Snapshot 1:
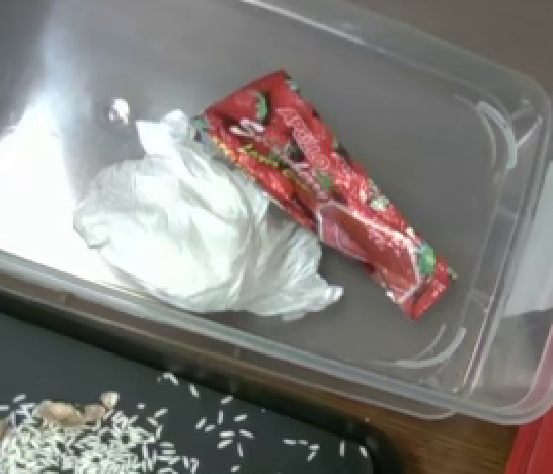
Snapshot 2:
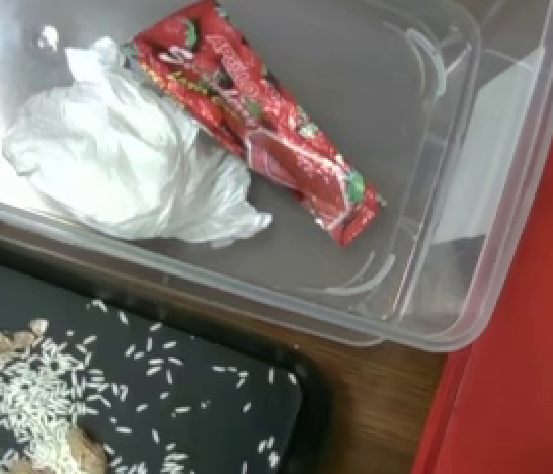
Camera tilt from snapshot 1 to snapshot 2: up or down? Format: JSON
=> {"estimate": "down"}
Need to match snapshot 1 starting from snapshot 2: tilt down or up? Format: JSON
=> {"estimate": "up"}
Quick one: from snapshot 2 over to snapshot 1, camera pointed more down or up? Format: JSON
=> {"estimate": "up"}
